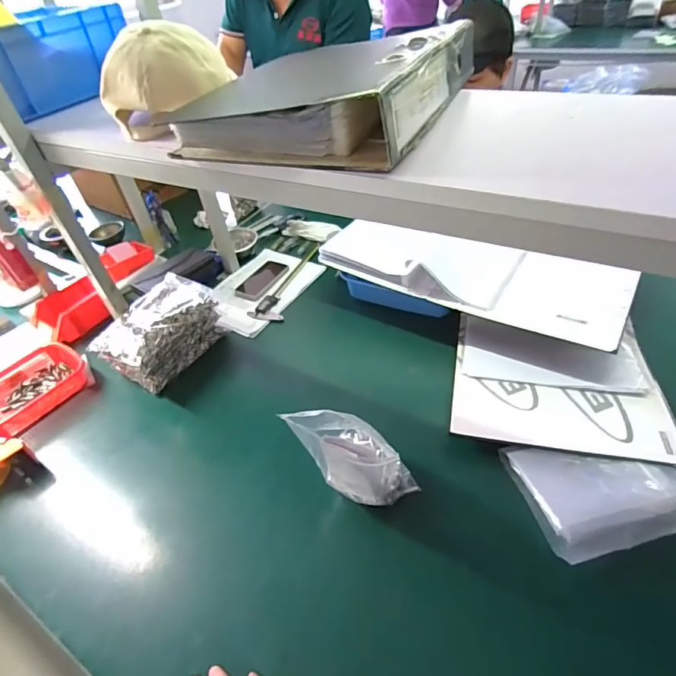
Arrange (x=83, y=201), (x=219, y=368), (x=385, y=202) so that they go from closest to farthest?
(x=385, y=202) < (x=219, y=368) < (x=83, y=201)

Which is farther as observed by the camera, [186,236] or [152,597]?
[186,236]

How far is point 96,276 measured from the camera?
34.05 inches

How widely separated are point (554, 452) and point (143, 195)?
125.0 centimetres

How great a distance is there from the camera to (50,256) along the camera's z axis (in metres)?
1.498

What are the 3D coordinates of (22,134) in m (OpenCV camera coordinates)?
(-0.499, -0.321, 0.688)

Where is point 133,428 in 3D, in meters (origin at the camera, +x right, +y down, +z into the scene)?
(-0.414, 0.182, 0.881)

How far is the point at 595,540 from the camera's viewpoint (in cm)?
59.4

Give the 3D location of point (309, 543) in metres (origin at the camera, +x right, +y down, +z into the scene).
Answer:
(-0.044, 0.314, 0.666)

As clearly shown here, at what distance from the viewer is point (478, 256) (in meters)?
1.001

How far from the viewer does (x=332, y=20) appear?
1.226m

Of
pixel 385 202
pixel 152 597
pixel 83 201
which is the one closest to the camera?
pixel 385 202

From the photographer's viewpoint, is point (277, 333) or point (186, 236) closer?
point (277, 333)

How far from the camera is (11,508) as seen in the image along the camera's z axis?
0.762 m

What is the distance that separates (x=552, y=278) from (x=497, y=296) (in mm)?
139

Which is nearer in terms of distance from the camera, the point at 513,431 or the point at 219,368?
the point at 513,431

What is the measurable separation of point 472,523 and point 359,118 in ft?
1.972

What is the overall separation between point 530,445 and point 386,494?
0.848 feet

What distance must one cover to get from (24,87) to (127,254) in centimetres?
59.9

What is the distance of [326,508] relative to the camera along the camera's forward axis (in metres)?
0.707

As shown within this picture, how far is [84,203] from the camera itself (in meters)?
1.798

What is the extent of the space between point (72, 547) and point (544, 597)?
2.353 ft

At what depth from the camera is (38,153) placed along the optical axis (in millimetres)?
715
